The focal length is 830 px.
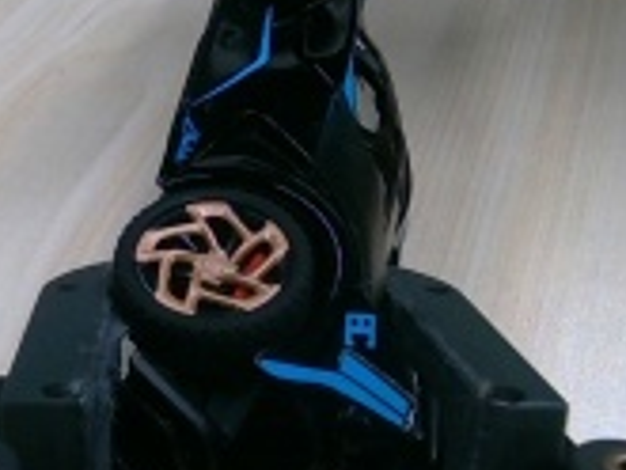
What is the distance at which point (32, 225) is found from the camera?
0.176m

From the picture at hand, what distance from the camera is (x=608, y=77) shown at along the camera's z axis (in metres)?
0.231

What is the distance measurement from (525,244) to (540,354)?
0.029m

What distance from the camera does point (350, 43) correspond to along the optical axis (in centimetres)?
10.9

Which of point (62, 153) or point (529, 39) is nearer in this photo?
point (62, 153)

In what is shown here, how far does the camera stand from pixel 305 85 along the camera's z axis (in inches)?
4.00

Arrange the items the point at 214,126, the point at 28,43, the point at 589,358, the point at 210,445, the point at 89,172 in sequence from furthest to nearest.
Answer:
the point at 28,43
the point at 89,172
the point at 589,358
the point at 214,126
the point at 210,445

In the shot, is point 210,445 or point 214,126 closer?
point 210,445

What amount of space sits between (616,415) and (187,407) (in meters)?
0.107

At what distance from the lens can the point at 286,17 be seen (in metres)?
0.111

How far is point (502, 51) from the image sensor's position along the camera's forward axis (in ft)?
0.773

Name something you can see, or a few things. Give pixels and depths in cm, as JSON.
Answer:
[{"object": "black toy car", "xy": [278, 164], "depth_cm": 9.3}]

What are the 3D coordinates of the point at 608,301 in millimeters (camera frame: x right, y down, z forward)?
(58, 14, 178)

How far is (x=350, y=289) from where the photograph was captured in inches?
3.38

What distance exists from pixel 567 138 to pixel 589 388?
7.3 centimetres

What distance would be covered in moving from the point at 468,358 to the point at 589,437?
0.087 metres

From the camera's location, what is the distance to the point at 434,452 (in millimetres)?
81

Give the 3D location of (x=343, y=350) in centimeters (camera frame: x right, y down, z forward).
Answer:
(0.3, 1.1, 8.1)
